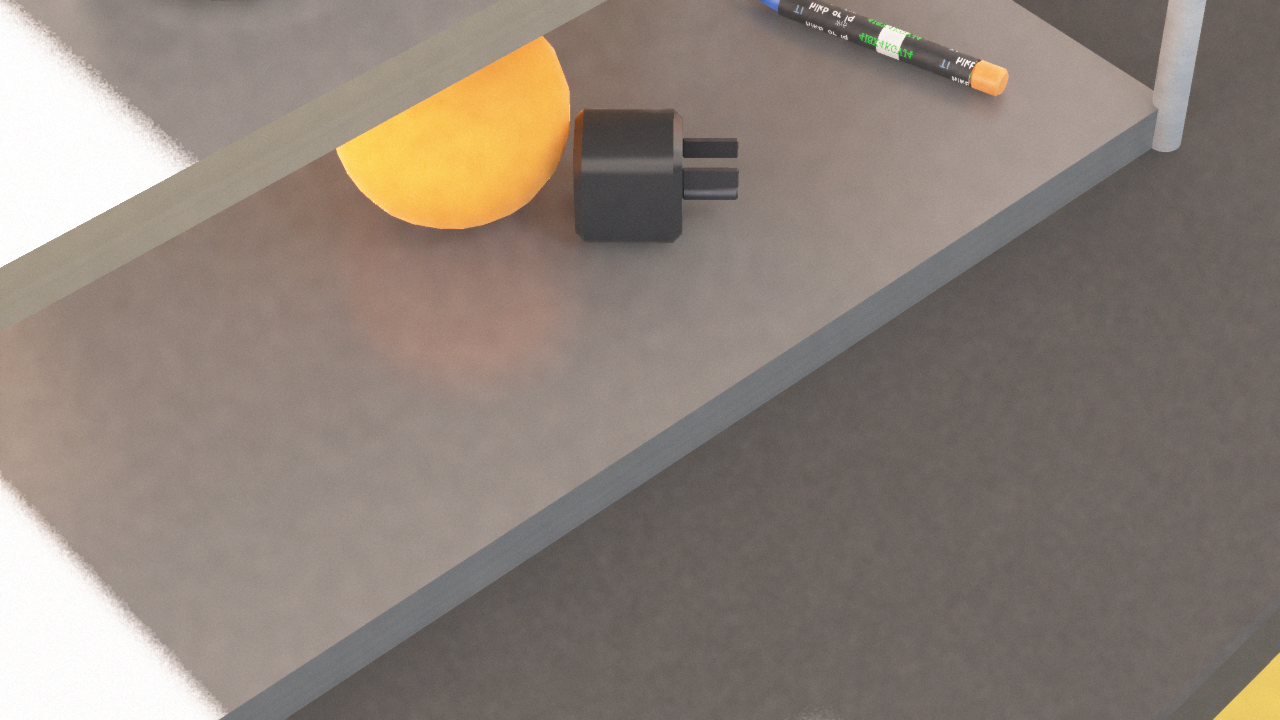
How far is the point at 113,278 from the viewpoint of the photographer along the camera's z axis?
766 mm

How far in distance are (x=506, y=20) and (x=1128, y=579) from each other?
238mm

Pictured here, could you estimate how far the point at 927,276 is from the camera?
774 millimetres

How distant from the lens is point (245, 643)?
2.212ft

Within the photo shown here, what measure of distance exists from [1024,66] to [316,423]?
0.253 meters

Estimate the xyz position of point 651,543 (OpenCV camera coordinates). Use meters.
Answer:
(0.003, 0.049, 0.716)

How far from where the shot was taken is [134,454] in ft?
2.359

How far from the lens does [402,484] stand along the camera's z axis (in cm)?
71.1

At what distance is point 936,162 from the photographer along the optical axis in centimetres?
79.7

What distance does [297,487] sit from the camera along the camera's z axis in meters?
0.710

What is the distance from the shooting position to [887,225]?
0.779 meters

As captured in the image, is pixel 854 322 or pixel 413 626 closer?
pixel 413 626

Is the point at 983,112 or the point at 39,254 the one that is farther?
the point at 983,112

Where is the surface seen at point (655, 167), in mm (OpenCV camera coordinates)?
(4, -54, 749)

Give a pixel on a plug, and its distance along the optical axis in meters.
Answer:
(642, 174), 0.750 meters

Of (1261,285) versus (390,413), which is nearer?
(390,413)

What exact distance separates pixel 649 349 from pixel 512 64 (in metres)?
0.087

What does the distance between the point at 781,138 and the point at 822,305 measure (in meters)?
0.072
